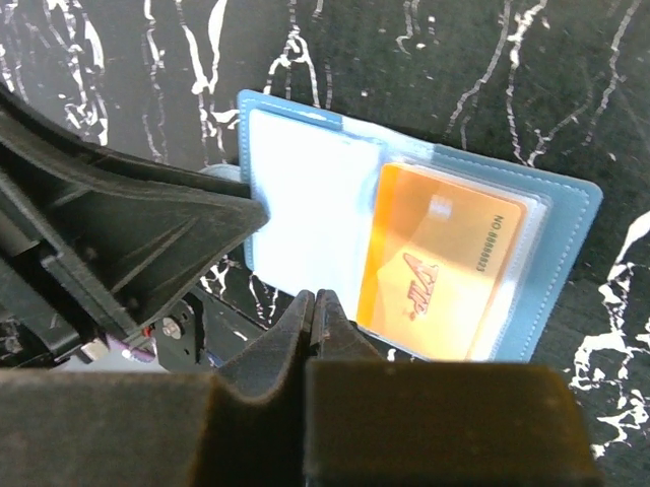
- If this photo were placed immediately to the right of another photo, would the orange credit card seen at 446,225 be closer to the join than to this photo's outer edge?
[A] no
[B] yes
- A
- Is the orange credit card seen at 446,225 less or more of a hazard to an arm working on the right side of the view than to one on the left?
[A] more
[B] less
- A
